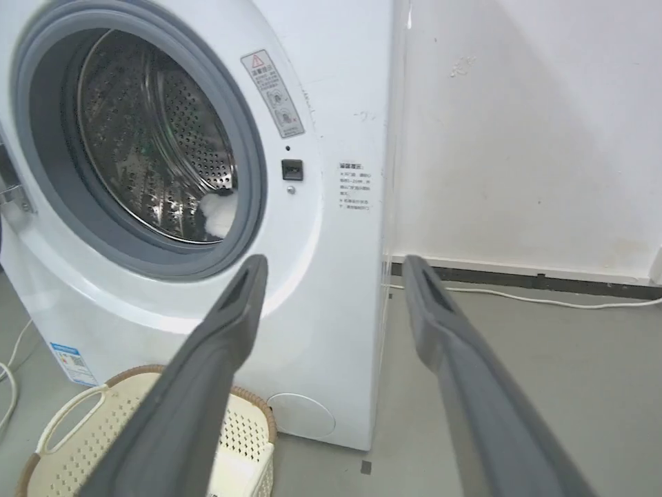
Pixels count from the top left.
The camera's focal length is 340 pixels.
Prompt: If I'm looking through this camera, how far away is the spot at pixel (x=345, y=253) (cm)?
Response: About 36.1 centimeters

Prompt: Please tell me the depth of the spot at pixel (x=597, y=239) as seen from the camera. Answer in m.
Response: About 0.817 meters

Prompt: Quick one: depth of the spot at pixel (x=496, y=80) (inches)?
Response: About 28.1 inches

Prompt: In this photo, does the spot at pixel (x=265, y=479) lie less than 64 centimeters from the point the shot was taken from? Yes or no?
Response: Yes

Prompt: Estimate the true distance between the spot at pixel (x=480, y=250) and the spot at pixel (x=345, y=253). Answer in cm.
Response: About 66.4 centimeters

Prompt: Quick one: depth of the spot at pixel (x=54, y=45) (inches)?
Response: About 13.6 inches

